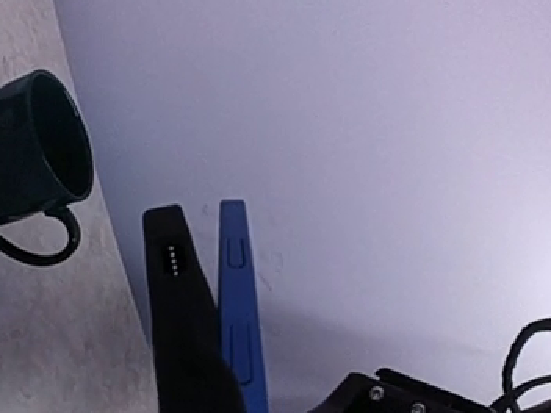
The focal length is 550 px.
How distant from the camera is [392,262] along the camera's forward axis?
0.708 metres

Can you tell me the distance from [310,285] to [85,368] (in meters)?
0.341

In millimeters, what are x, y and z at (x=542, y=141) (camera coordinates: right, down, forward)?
(365, -96, 697)

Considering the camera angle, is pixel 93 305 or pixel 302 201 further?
pixel 302 201

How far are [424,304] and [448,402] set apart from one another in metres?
0.508

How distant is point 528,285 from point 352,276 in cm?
24.8

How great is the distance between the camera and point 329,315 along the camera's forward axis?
71.2 cm

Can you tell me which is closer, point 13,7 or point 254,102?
point 13,7

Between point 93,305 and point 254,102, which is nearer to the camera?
point 93,305

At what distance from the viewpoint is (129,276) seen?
0.687 m

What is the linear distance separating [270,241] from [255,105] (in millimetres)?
177

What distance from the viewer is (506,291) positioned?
27.72 inches

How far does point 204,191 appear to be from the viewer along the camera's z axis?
71.2 cm

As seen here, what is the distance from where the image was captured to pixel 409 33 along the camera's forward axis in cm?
70.0

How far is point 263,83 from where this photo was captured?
2.321 ft

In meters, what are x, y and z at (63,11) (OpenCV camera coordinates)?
(-0.291, -0.283, 0.713)

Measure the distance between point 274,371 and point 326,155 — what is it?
292 millimetres

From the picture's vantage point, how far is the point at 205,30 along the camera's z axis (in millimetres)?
709

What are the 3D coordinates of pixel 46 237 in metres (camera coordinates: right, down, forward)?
(-0.198, 0.024, 0.451)

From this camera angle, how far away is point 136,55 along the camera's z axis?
711 mm

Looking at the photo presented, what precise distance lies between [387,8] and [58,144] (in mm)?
502
